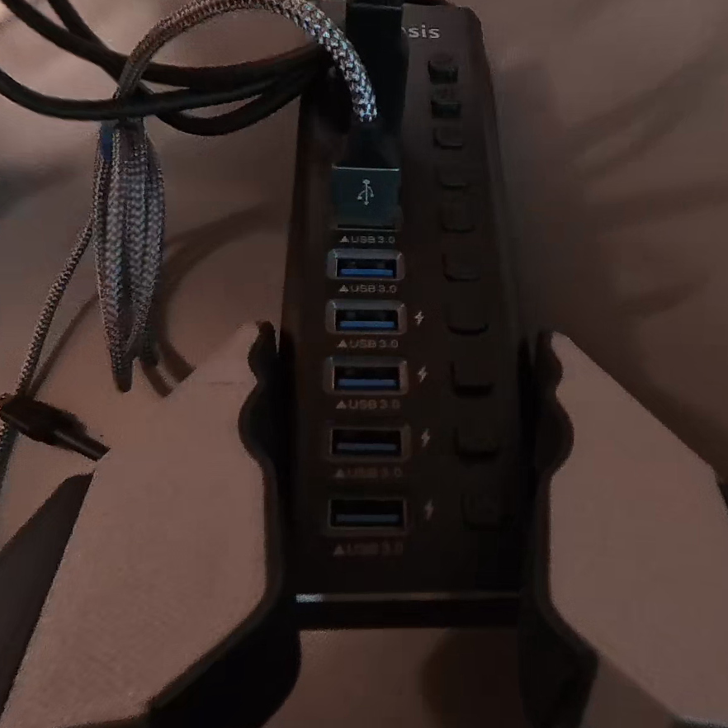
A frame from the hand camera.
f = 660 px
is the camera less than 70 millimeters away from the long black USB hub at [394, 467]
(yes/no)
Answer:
No.
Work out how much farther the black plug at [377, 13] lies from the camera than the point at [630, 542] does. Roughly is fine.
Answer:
~57 millimeters.
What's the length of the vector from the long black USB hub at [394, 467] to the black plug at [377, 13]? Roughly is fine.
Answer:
~89 millimeters.
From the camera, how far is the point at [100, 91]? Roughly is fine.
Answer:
~308 millimeters.
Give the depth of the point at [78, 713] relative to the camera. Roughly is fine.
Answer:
~63 millimeters.
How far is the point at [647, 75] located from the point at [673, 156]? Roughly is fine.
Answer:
~30 millimeters.
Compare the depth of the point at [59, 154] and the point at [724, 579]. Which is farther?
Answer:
The point at [59, 154].
